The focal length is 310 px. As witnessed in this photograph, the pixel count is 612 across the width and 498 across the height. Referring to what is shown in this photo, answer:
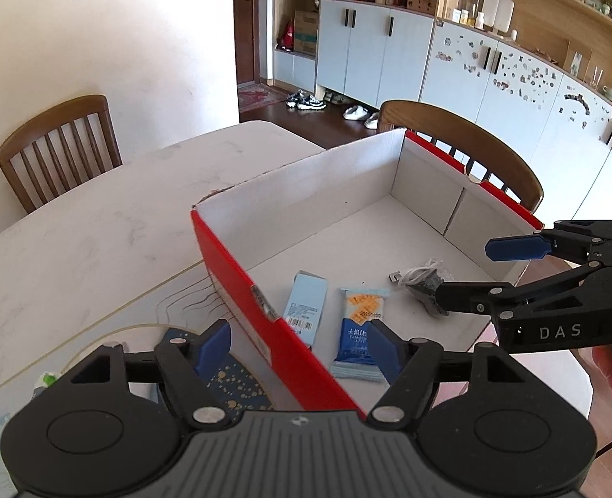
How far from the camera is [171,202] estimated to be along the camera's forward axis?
39.9cm

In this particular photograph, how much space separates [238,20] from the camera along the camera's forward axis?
88.84 inches

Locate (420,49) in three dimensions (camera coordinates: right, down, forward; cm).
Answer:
(72.6, -125.8, 153.4)

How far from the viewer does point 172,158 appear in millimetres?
476

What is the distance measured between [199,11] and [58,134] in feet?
2.215

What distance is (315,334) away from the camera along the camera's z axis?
25.9 centimetres

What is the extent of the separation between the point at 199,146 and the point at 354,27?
78.21 inches

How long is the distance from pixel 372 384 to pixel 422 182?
0.254 meters

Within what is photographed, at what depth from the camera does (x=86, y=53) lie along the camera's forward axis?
0.658 m

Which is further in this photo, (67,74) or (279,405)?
(67,74)

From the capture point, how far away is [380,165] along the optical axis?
36.5 cm

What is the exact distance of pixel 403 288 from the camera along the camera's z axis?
0.321 m

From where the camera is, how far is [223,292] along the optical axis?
273 millimetres

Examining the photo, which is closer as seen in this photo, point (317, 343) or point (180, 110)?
point (317, 343)

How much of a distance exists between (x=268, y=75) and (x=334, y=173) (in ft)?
9.677

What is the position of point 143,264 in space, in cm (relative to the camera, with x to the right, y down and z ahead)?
(-19.2, 1.8, 32.5)

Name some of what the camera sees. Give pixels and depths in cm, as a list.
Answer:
- big open cardboard box (229, 261): 20.3 cm

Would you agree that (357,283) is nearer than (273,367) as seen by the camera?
No
